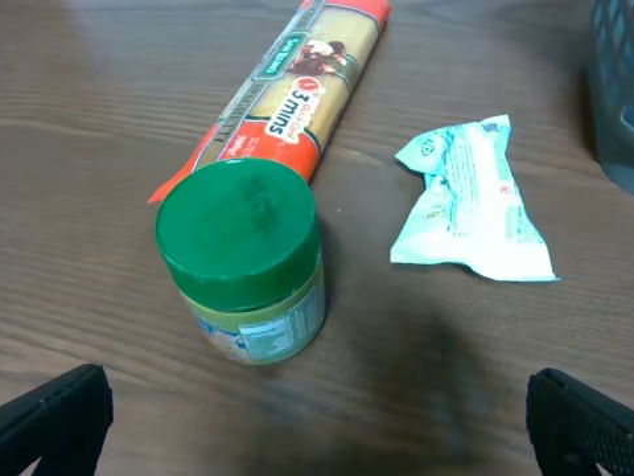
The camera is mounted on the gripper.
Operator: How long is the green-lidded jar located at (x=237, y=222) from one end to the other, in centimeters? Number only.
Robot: 9.7
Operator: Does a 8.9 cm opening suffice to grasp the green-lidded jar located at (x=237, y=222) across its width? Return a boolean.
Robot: True
